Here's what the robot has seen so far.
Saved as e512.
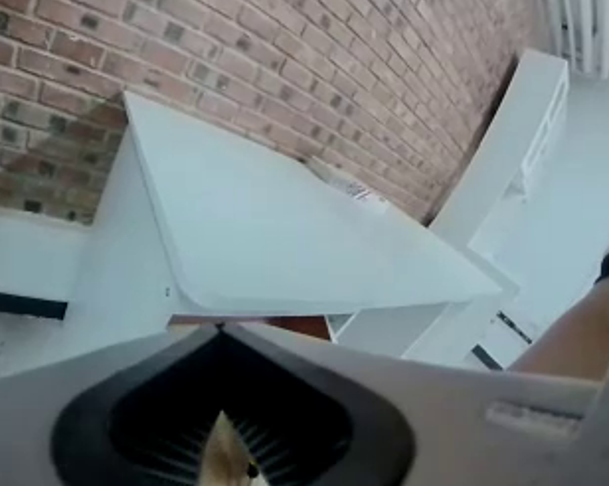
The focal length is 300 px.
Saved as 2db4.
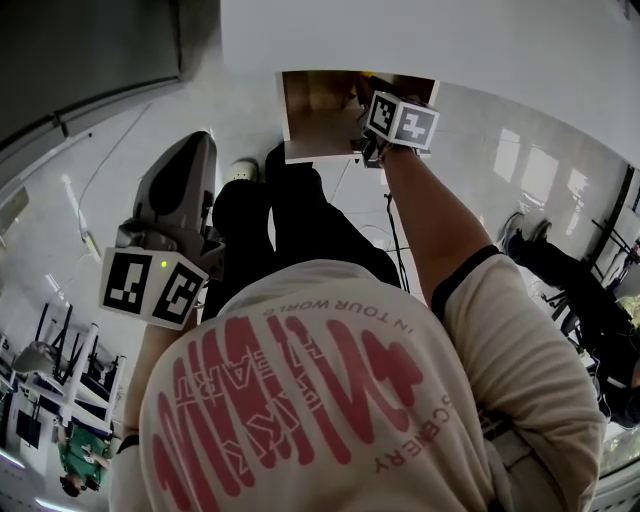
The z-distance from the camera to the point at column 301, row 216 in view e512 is 46 cm.
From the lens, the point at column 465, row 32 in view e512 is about 110 cm away.
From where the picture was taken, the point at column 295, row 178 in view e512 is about 69 cm away.
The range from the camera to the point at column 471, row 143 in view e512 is 168 cm.
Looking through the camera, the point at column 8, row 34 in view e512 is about 29 cm away.
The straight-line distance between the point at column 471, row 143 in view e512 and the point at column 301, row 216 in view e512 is 166 cm.
